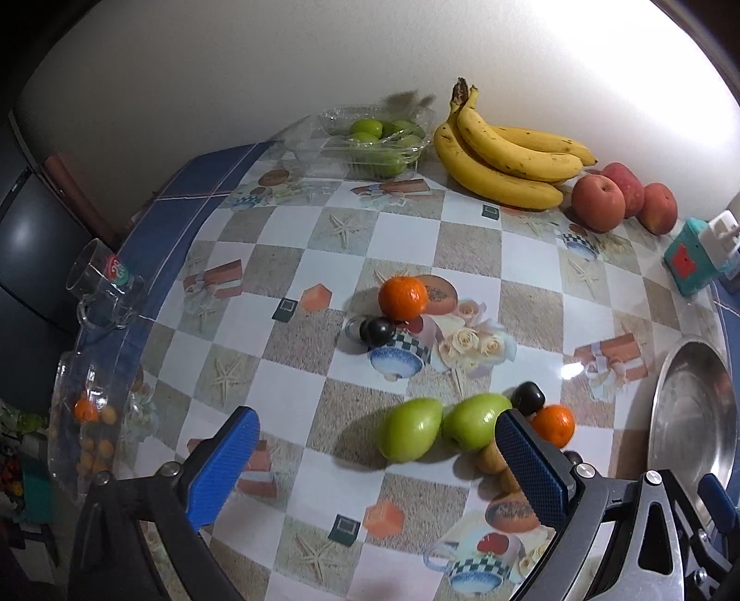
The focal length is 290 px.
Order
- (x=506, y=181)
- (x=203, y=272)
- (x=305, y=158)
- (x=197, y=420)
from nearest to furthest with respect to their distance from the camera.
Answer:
(x=197, y=420), (x=506, y=181), (x=203, y=272), (x=305, y=158)

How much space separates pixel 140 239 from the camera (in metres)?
0.375

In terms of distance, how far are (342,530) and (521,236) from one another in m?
0.324

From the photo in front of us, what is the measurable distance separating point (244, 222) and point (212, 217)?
2.69 inches

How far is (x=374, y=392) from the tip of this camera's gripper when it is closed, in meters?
0.095

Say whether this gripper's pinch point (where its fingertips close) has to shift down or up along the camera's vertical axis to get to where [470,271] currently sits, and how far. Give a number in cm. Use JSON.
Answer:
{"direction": "up", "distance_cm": 8.6}

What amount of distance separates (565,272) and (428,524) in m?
0.268

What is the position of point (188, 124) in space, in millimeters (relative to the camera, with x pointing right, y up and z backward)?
(-407, 439, -402)

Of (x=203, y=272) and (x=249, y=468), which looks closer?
(x=249, y=468)

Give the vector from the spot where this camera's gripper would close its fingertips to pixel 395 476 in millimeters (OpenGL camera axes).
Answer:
(16, -80, -63)

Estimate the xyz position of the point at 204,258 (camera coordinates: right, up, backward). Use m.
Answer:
(-0.217, 0.085, -0.310)

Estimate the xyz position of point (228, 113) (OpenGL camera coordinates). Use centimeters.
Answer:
(-28.4, 41.1, -38.3)

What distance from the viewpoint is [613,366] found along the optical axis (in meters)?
0.198

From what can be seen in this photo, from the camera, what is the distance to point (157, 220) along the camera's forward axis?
38.7cm

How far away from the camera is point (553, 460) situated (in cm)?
6.7

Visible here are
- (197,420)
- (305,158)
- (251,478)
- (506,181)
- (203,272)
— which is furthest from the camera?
(305,158)

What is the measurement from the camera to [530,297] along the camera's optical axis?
0.236m

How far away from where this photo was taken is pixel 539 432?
0.170 meters

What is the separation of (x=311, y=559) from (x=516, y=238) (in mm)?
359

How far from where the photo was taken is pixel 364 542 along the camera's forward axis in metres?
0.171

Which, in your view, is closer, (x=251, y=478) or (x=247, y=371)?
(x=251, y=478)

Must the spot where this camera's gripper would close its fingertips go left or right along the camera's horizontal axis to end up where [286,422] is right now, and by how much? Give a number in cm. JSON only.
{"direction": "left", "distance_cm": 7.3}

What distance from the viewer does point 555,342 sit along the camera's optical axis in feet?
0.713

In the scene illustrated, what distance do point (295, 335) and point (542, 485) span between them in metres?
0.228

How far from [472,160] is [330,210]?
0.177 m

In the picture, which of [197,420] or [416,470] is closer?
[416,470]

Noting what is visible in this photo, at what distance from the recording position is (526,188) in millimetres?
261
